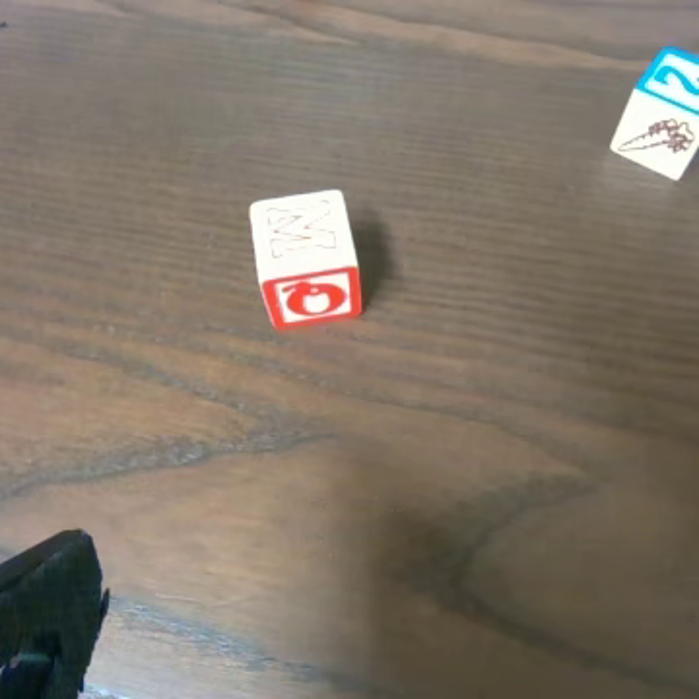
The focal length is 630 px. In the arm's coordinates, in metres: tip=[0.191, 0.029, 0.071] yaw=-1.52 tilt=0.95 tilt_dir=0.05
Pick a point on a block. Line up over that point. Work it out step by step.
Block: at (686, 86)
Where the gripper would land: (397, 633)
Error right in the image ≈ 0.101 m
Error up in the image ≈ 0.175 m
Image right, in the arm's axes = (cos(yaw), sin(yaw)) = (cos(-1.52), sin(-1.52)) = (0.051, -0.999)
Image up, in the arm's axes = (-sin(yaw), cos(yaw)) = (0.999, 0.051)
Move = error right * image right + error up * image up = 0.101 * (0.051, -0.999) + 0.175 * (0.999, 0.051) = (0.180, -0.092) m
Goal = tip + move = (0.191, 0.029) + (0.180, -0.092) = (0.371, -0.063) m
Length of the move = sqrt(0.180^2 + (-0.092)^2) = 0.202 m
Lined up already (within 0.02 m)? 0.202 >= 0.02, so no
